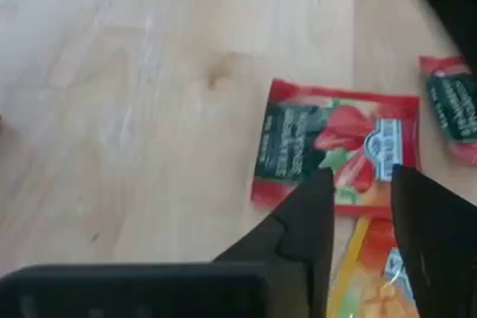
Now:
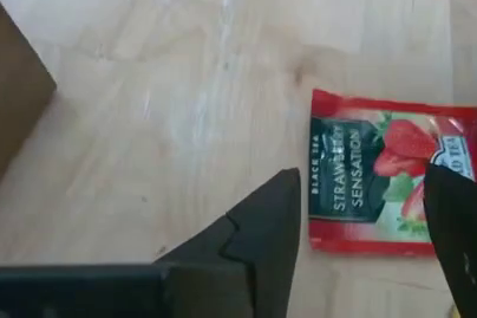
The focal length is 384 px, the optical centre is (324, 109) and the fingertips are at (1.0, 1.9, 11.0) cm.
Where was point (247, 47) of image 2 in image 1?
[167, 61]
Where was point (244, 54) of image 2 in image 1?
[165, 67]
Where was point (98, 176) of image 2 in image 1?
[40, 187]
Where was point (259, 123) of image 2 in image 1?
[178, 123]
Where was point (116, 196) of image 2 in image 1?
[56, 201]
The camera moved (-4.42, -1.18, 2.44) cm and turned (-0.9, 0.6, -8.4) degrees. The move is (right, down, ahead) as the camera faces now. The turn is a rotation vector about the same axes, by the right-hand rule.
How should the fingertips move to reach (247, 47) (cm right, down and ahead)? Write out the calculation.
In image 1: (167, 61)
Lens distortion: small
Corrected for the turn = (167, 61) rotated by (0.9, -0.6, 8.4) degrees = (171, 32)
Disparity in x = 171 - 247 = -76 px
Pixels from centre = 171 - 324 = -153 px
Depth = (focal length × move right - pixels from centre × move ahead) / disparity = (384 × (-4.42) - (-153) × 2.44) / (-76) = (-1697.28 - (-373.32)) / (-76) = -1323.96 / (-76) = 17.4 cm
Right of the camera = (x - centre x) × depth / focal length = (247 - 324) × 17.4 / 384 = -3.5 cm
Down from the camera = (y - centre y) × depth / focal length = (47 - 109) × 17.4 / 384 = -2.8 cm
From the fingertips = (right, down, depth) - fingertips = (-3.5, -2.8, 17.4) - (1.0, 1.9, 11.0) = (-4.5, -4.7, 6.4) cm
Would the fingertips close on that exact spot? no
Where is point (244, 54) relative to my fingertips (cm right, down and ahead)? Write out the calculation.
In image 1: (165, 67)
Lens distortion: small
Corrected for the turn = (165, 67) rotated by (0.9, -0.6, 8.4) degrees = (168, 37)
Disparity in x = 168 - 244 = -76 px
Pixels from centre = 168 - 324 = -156 px
Depth = (focal length × move right - pixels from centre × move ahead) / disparity = (384 × (-4.42) - (-156) × 2.44) / (-76) = (-1697.28 - (-380.64)) / (-76) = -1316.64 / (-76) = 17.3 cm
Right of the camera = (x - centre x) × depth / focal length = (244 - 324) × 17.3 / 384 = -3.6 cm
Down from the camera = (y - centre y) × depth / focal length = (54 - 109) × 17.3 / 384 = -2.5 cm
From the fingertips = (right, down, depth) - fingertips = (-3.6, -2.5, 17.3) - (1.0, 1.9, 11.0) = (-4.6, -4.4, 6.3) cm
Would the fingertips close on that exact spot? no
